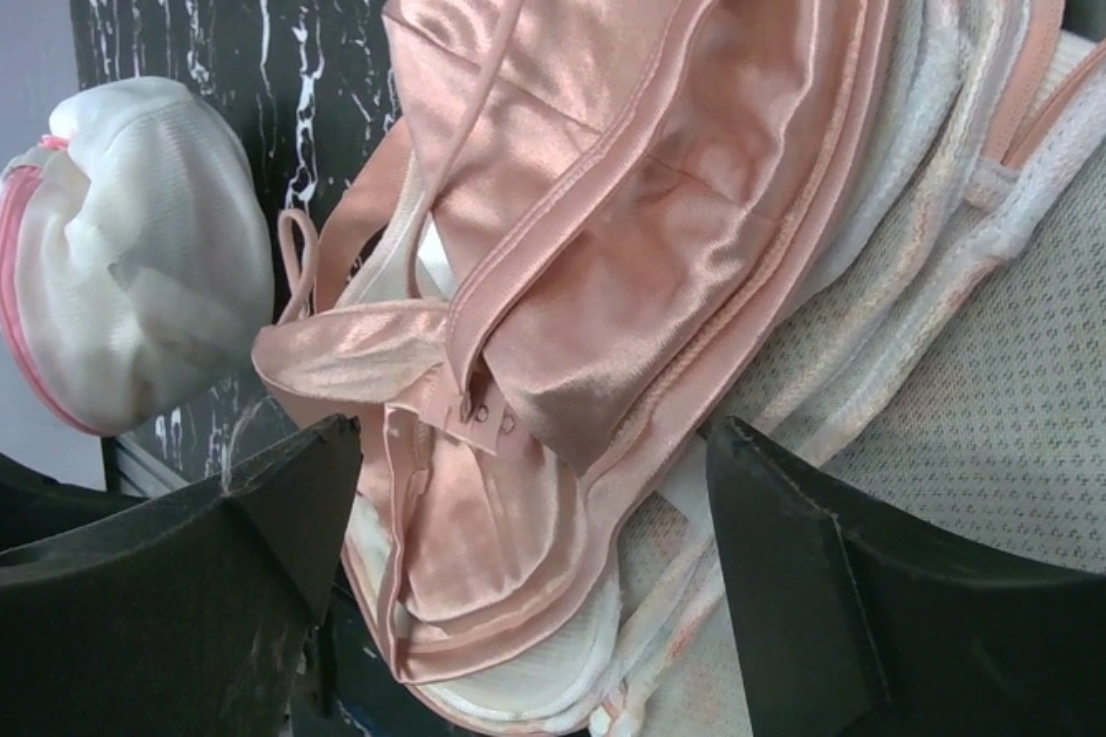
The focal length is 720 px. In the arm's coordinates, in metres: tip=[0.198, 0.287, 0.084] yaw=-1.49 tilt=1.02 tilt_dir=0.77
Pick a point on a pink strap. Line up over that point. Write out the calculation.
Pink strap: at (547, 231)
Going straight down, the gripper lands at: (607, 411)
Gap right in the image ≈ -0.019 m
Gap up in the image ≈ 0.042 m
Image right, in the arm's axes = (cos(yaw), sin(yaw)) = (cos(-1.49), sin(-1.49)) = (0.081, -0.997)
Image up, in the arm's axes = (-sin(yaw), cos(yaw)) = (0.997, 0.081)
Move = gap right × image right + gap up × image up = -0.019 × (0.081, -0.997) + 0.042 × (0.997, 0.081) = (0.040, 0.022) m
Target = tip + move = (0.198, 0.287) + (0.040, 0.022) = (0.238, 0.309) m
Distance to move = √(0.040² + 0.022²) = 0.046 m
Already lined up (within 0.02 m)? 0.046 ≥ 0.02, so no
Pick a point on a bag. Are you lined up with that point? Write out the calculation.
Bag: at (128, 252)
Going straight down, the gripper lands at: (607, 411)
Gap right in the image ≈ -0.242 m
Gap up in the image ≈ 0.035 m
Image right, in the arm's axes = (cos(yaw), sin(yaw)) = (cos(-1.49), sin(-1.49)) = (0.081, -0.997)
Image up, in the arm's axes = (-sin(yaw), cos(yaw)) = (0.997, 0.081)
Move = gap right × image right + gap up × image up = -0.242 × (0.081, -0.997) + 0.035 × (0.997, 0.081) = (0.015, 0.244) m
Target = tip + move = (0.198, 0.287) + (0.015, 0.244) = (0.213, 0.531) m
Distance to move = √(0.015² + 0.244²) = 0.244 m
Lined up (within 0.02 m)? 0.244 ≥ 0.02, so no
